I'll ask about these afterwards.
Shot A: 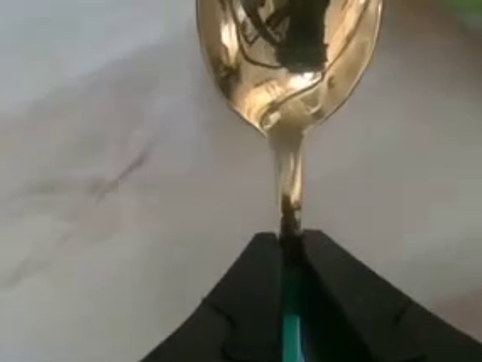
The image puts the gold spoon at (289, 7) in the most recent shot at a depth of 3.8 inches.
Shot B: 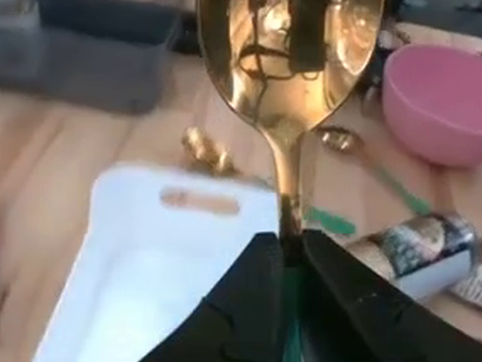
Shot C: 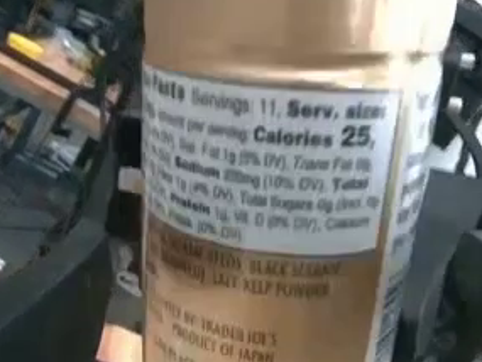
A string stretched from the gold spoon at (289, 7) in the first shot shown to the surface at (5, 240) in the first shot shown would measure 4.1 inches.
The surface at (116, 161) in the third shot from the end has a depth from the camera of 6.0 inches.
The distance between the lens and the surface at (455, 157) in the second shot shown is 20.1 inches.
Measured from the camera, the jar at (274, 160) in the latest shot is 3.5 inches away.
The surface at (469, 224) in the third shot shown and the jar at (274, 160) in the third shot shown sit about 4.0 inches from each other.
